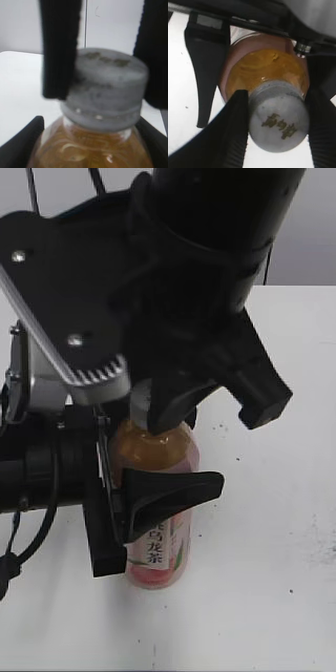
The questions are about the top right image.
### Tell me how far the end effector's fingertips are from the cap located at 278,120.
0.015 meters

